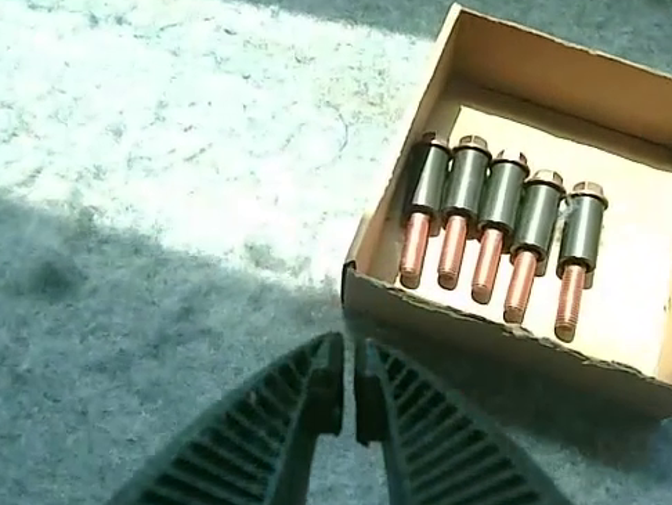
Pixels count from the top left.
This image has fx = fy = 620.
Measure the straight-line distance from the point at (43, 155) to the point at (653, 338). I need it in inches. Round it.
12 inches

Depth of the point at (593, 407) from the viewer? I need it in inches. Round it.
11 inches

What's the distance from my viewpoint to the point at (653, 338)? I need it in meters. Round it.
0.28 meters

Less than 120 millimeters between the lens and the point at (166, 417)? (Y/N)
N

